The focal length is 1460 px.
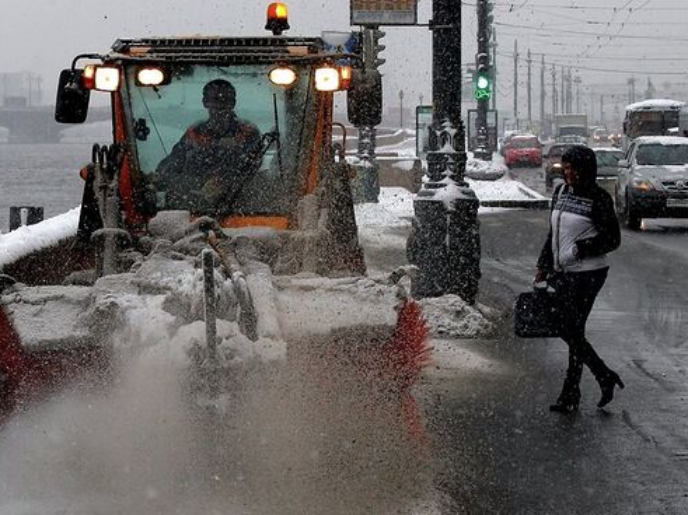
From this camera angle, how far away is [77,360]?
709cm

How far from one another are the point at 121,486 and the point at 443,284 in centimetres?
756

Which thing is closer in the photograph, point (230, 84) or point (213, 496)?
point (213, 496)

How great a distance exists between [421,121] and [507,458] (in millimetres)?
35780

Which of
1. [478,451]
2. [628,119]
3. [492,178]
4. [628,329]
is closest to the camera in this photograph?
[478,451]

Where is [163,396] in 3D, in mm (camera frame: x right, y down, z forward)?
(-851, 657, 6853)

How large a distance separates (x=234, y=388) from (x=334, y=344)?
26.9 inches

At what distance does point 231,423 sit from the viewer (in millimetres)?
6882

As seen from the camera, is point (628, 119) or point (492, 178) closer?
point (492, 178)

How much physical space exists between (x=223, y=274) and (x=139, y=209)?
2559mm

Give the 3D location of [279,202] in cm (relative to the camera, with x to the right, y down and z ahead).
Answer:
(-43, -37, 970)

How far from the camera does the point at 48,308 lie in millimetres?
7462

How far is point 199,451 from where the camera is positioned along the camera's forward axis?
23.1 feet

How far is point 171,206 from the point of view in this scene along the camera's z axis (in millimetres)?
9770

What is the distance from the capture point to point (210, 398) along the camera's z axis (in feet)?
21.9

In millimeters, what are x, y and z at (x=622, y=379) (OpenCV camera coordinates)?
(2085, 917, 10945)

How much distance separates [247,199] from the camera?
9678mm

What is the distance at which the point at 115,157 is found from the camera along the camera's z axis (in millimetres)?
9467

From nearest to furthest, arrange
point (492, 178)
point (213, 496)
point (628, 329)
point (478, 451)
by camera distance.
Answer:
point (213, 496)
point (478, 451)
point (628, 329)
point (492, 178)

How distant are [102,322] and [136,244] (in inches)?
79.9

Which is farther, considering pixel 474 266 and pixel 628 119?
pixel 628 119

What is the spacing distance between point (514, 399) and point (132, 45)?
11.8ft

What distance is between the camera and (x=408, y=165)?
4861cm
